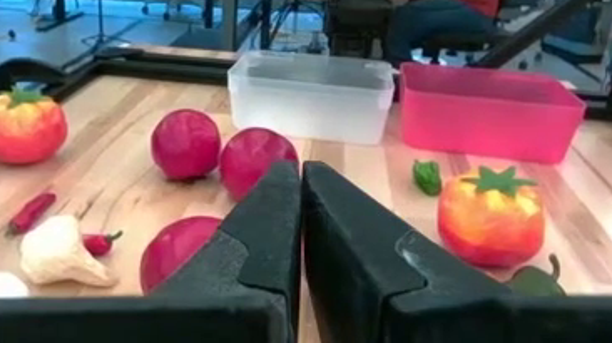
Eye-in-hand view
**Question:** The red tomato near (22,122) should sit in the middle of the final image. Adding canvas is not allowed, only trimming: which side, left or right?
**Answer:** Right.

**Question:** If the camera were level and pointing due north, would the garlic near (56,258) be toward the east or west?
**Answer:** West.

